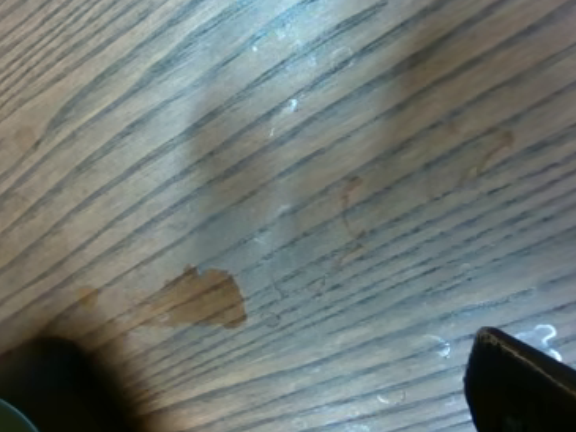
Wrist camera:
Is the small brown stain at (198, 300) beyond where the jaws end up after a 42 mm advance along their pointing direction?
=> yes
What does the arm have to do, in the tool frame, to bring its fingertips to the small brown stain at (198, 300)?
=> left by 8 mm, down by 52 mm, forward by 79 mm
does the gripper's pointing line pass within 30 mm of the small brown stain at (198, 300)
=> no
